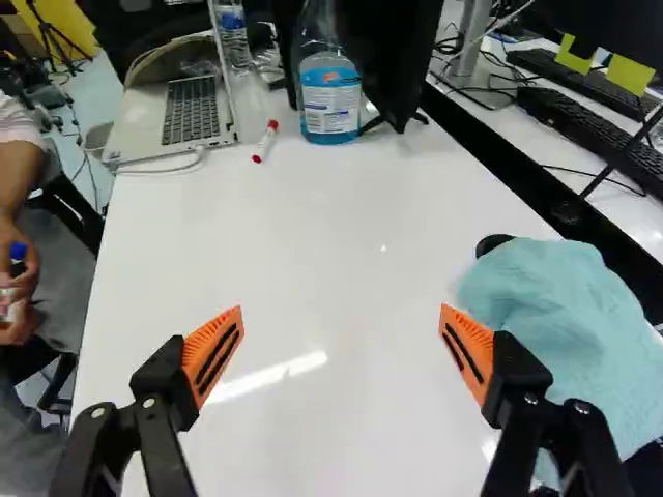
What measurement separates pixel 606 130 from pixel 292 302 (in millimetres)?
642

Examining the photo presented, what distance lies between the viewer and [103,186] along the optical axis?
145.2cm

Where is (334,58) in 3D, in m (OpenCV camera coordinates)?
(-0.011, -0.294, 0.361)

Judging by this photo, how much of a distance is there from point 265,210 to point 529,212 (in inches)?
15.56

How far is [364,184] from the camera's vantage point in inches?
15.75

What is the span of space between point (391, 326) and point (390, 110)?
356 millimetres

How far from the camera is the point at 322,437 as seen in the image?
21.1cm

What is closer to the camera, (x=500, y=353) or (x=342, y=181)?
(x=500, y=353)

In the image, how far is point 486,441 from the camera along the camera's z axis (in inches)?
8.32

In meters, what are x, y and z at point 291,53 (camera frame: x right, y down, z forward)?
(-0.075, -0.310, 0.370)

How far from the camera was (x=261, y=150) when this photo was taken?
0.43 m

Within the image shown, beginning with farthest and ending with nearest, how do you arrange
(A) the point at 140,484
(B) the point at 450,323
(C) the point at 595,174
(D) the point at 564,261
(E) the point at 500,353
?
(C) the point at 595,174 > (D) the point at 564,261 > (A) the point at 140,484 > (B) the point at 450,323 > (E) the point at 500,353

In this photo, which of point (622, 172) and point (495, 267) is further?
point (622, 172)

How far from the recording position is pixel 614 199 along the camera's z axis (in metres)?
0.38

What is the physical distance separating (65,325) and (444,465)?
0.68m

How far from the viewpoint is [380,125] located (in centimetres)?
50.5

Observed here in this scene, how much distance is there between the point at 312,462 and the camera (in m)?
0.20

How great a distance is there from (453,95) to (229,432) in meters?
0.73

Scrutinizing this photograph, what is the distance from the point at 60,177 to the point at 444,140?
938 mm

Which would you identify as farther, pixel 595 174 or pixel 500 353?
pixel 595 174

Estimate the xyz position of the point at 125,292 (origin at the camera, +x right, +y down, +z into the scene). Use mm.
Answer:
(-246, 39, 279)

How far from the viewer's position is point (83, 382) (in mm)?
223

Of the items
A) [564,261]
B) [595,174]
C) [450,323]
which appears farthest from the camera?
[595,174]
